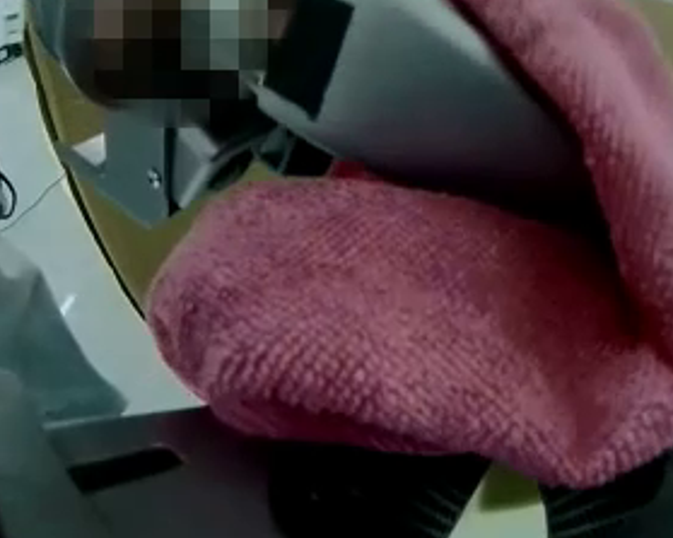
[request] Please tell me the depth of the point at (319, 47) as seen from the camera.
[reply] 64 millimetres
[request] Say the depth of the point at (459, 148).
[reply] 63 millimetres
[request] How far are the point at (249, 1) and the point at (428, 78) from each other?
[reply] 43 millimetres
